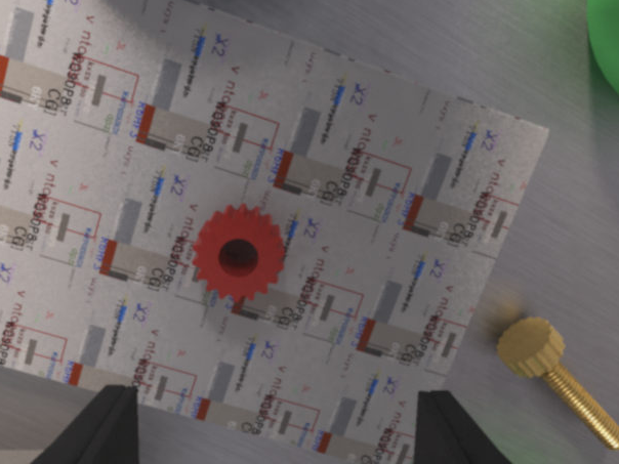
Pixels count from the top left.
> What depth does the camera see the gear at (234, 270) at? Roughly is fine. Reply in plain English.
The gear at (234, 270) sits 17 centimeters from the camera.
> How far does the camera sit from the bolt at (541, 353)? Roughly is fine. Reply in plain English.
In camera coordinates, the bolt at (541, 353) has a depth of 19 centimeters.
> Quick one: pixel (530, 452) or the book at (164, 135), which is farther out from the camera? Reply in plain English.
When the book at (164, 135) and pixel (530, 452) are compared by camera distance, the farther is pixel (530, 452).
> In this picture, how far from the camera is pixel (334, 191)? Roughly is fine. Reply in plain English.
The distance between the lens and pixel (334, 191) is 18 centimeters.
> the camera and pixel (250, 352) less than 10 centimeters apart? Answer yes or no.
No.
> How much distance lies between pixel (593, 214) and the book at (164, 135), point to point? Roughly is fine. Reply in plain English.
Going straight from pixel (593, 214) to the book at (164, 135) covers 17 centimeters.
> Depth estimate for pixel (138, 199), please. Roughly is fine. Reply in plain English.
Pixel (138, 199) sits 18 centimeters from the camera.
> Is pixel (593, 214) or is pixel (165, 91) the farther one from the camera? Reply in plain English.
Between pixel (593, 214) and pixel (165, 91), the greater distance from the camera belongs to pixel (593, 214).
